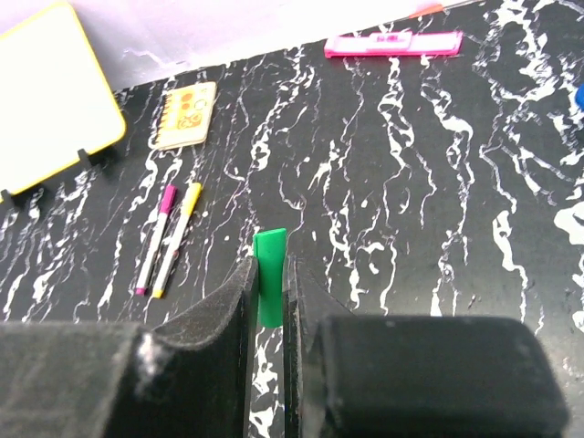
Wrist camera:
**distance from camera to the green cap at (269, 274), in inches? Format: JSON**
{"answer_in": 5.6}

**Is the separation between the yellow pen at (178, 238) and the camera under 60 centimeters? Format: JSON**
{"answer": true}

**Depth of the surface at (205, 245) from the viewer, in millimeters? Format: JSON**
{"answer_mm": 408}

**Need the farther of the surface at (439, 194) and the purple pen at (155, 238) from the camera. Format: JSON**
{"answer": "purple pen at (155, 238)"}

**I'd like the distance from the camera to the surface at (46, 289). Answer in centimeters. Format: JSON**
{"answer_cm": 47.1}

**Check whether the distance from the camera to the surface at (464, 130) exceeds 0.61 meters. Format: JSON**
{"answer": false}

